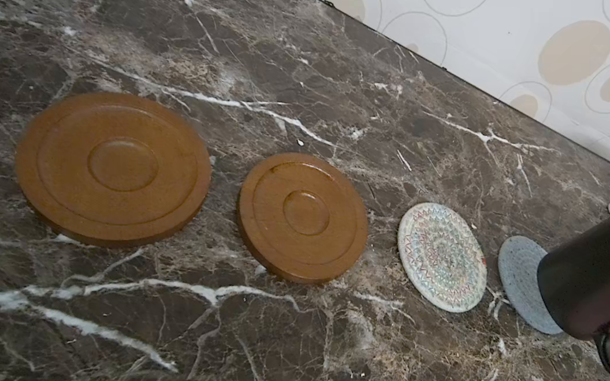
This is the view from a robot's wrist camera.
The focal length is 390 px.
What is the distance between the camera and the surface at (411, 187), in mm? roughly 395 millimeters
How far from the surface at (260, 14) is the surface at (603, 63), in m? roughly 0.513 meters
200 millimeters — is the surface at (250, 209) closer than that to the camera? no
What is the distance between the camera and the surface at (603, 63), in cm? roughly 53.0 centimeters
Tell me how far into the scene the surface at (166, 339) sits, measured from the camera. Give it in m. roughly 0.253 meters
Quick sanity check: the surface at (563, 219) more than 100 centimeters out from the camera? no
